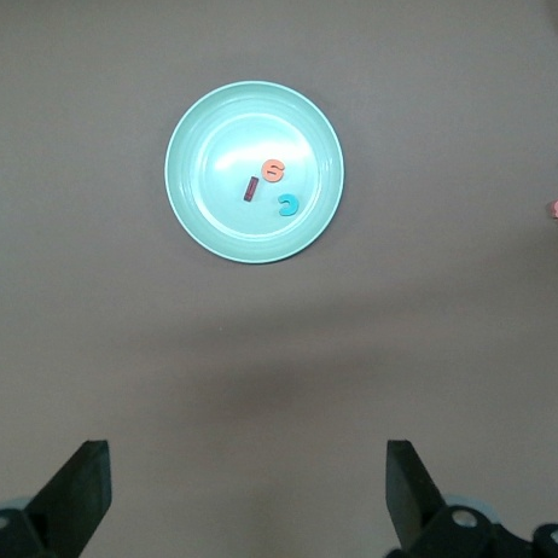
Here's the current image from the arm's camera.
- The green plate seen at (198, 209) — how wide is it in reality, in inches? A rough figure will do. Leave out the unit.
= 8
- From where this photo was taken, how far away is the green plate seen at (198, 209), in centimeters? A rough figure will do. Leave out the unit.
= 53
